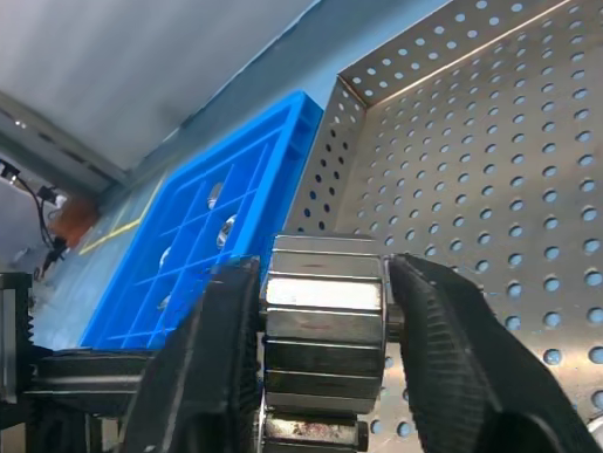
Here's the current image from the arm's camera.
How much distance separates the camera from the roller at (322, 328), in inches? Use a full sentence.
The roller at (322, 328) is at a depth of 3.5 inches.
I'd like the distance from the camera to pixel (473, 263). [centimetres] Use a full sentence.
The camera is separated from pixel (473, 263) by 23.8 centimetres.
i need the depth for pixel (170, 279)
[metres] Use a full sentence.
The estimated depth of pixel (170, 279) from the camera is 0.450 metres.
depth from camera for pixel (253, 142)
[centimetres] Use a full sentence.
The camera is separated from pixel (253, 142) by 43.9 centimetres.
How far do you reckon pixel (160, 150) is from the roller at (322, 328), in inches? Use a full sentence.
Measured point to point, pixel (160, 150) and the roller at (322, 328) are 37.7 inches apart.
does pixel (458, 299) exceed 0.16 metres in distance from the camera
no
